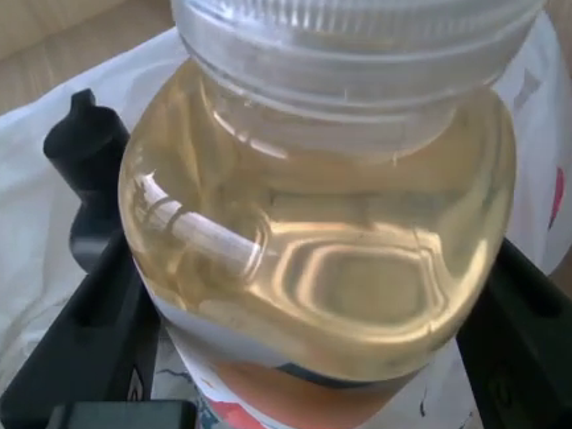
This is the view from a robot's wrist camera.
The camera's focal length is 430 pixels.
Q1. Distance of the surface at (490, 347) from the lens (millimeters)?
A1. 86 mm.

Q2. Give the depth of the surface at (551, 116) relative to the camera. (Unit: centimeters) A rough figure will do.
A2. 17 cm, roughly.

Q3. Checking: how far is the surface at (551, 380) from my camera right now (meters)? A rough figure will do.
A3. 0.07 m, roughly.

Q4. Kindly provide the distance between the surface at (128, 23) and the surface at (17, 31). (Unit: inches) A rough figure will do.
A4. Around 5 in, point to point.

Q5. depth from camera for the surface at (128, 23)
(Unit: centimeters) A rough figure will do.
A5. The camera is 53 cm from the surface at (128, 23).

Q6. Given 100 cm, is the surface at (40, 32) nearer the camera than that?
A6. yes

